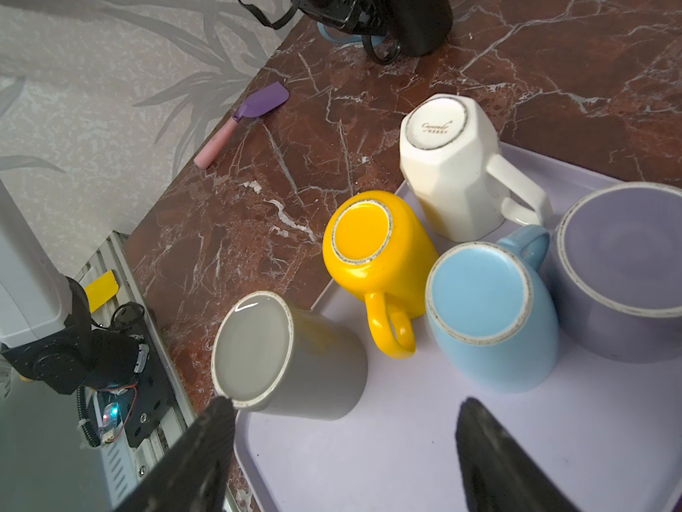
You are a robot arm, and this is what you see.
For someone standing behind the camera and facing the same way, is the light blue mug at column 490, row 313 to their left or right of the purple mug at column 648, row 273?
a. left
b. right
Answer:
a
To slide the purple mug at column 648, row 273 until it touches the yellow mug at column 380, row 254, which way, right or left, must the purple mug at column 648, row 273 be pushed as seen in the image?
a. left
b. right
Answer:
a
